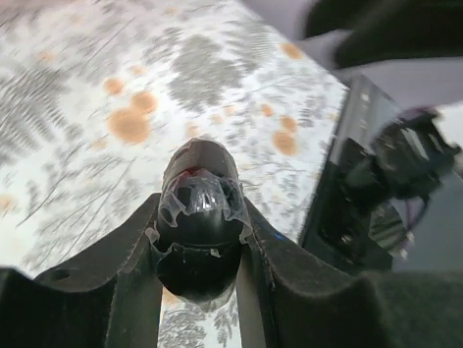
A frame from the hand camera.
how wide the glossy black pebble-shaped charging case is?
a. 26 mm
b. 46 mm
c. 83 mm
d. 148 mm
a
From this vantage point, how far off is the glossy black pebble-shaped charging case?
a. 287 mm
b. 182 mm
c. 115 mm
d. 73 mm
c
